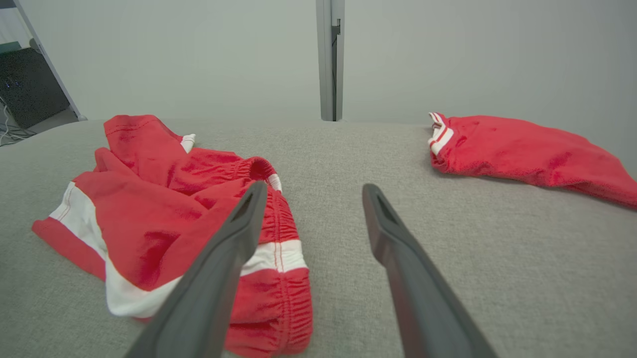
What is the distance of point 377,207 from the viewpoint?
3.57 inches

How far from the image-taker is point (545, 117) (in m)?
0.616

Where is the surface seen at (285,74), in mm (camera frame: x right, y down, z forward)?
(-90, -283, 688)

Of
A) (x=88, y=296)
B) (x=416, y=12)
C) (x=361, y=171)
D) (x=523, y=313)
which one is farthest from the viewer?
(x=416, y=12)

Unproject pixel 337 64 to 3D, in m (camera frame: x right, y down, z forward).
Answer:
(0.053, -0.294, 0.652)

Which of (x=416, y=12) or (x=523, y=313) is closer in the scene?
(x=523, y=313)

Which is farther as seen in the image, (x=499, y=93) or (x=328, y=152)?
(x=499, y=93)

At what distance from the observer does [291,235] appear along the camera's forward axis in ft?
0.515

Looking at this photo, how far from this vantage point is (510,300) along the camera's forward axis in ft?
0.529

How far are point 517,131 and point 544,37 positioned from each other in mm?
427

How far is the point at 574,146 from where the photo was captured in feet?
0.896

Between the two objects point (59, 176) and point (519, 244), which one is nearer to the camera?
point (519, 244)

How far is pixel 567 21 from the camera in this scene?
1.636ft

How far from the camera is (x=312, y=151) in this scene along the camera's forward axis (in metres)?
0.330

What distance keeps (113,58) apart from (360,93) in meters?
0.791

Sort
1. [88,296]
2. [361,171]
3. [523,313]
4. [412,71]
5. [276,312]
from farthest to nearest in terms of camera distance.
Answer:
[412,71]
[361,171]
[88,296]
[523,313]
[276,312]

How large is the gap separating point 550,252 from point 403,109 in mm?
554

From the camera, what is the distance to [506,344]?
14.1 centimetres

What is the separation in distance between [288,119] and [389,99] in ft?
1.005

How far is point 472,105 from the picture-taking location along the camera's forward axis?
63.9 centimetres

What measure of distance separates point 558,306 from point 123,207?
325 millimetres

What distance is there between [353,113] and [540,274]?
60.3 centimetres

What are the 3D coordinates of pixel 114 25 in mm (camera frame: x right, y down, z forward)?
(-605, -444, 699)
